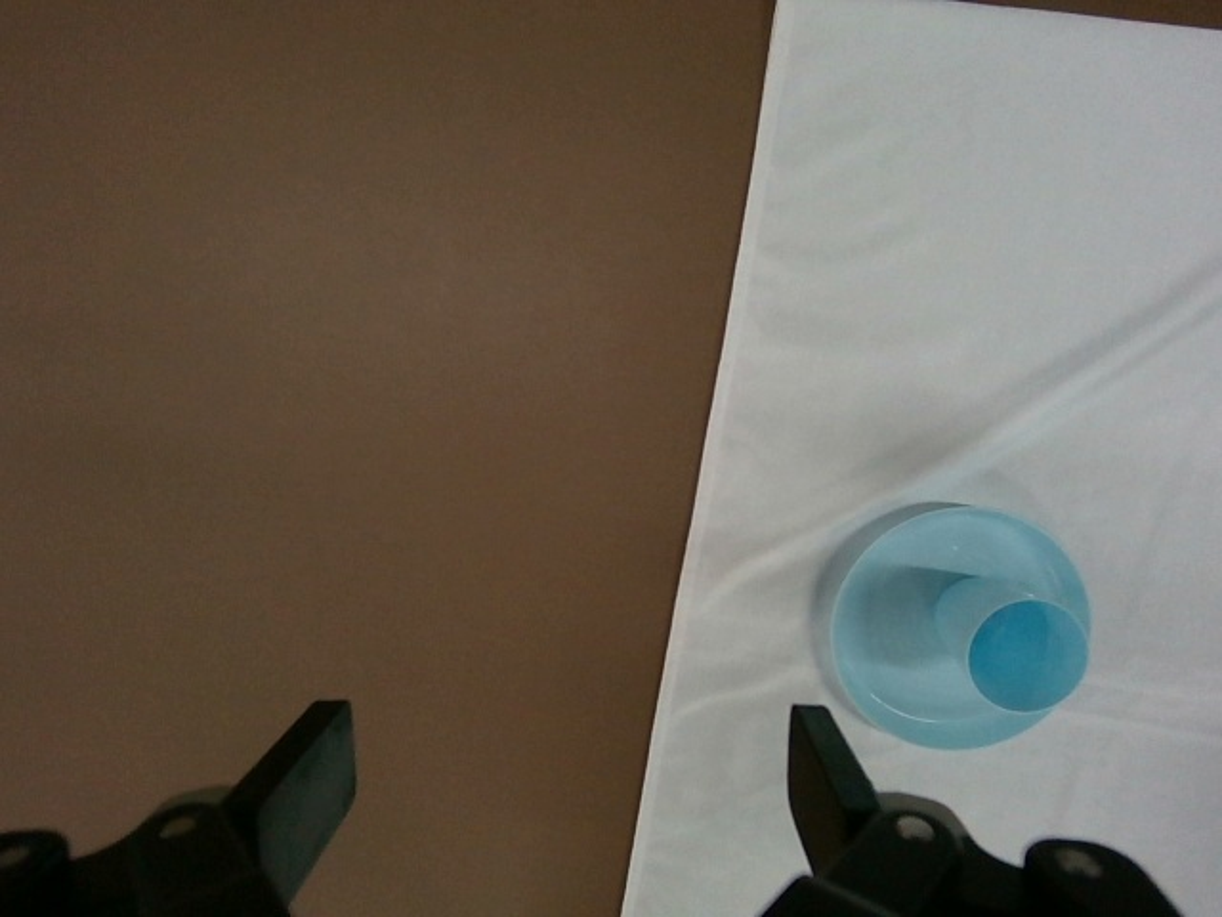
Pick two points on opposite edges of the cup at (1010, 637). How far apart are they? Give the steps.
Physical size: about 7.2 cm
Edge pixels: (983, 695), (1031, 593)
Apparent size = sqrt((1031 - 983)^2 + (695 - 593)^2) = 113 px
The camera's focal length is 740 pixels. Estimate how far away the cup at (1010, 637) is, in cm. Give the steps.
Depth = focal length * physical size / apparent size = 740 * 7.2 / 113 = 47.2 cm
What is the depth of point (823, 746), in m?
0.129
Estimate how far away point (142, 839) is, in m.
0.102
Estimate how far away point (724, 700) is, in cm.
56.6
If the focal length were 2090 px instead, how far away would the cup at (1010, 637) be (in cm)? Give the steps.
Depth = focal length * physical size / apparent size = 2090 * 7.2 / 113 = 133.2 cm
